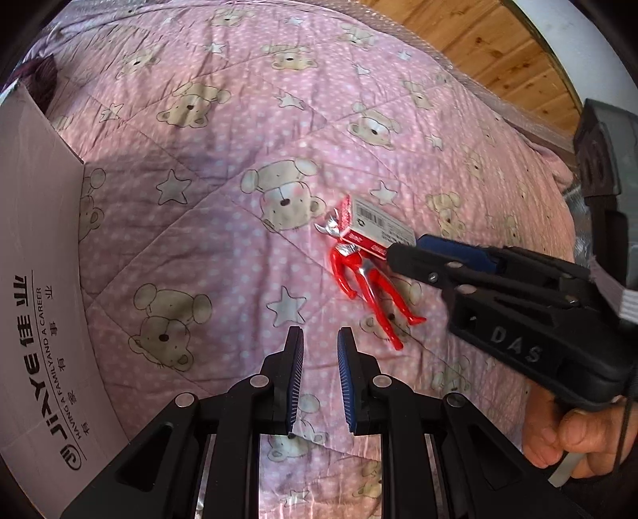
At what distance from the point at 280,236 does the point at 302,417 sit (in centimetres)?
13.9

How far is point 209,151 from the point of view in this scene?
0.161 metres

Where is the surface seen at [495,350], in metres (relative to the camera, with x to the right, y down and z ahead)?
(0.058, 0.026, 0.062)

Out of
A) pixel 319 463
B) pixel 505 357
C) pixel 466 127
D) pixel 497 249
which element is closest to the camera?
pixel 505 357

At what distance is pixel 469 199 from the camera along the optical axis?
0.257 meters

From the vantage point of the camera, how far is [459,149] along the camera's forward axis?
0.267 meters

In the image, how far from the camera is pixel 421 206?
0.736 feet

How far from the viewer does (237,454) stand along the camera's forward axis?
0.048 meters

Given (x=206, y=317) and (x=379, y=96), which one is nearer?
(x=206, y=317)

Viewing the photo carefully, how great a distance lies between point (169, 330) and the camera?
141 mm

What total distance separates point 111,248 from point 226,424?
0.156 m

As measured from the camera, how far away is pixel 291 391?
8.1 centimetres

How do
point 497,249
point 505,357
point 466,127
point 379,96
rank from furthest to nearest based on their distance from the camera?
1. point 466,127
2. point 379,96
3. point 497,249
4. point 505,357

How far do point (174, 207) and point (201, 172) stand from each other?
0.110ft

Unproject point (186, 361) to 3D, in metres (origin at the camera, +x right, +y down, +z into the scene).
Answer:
(-0.091, 0.062, 0.143)

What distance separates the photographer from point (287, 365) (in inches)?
3.58

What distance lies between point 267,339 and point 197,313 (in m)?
0.052

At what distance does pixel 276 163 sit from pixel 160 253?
11.1 centimetres

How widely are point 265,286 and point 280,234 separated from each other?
3.9 centimetres

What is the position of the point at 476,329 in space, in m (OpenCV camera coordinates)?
(0.053, 0.020, 0.068)

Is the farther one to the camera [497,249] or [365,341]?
[365,341]

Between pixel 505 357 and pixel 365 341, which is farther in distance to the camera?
pixel 365 341

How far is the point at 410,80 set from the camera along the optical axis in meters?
0.255
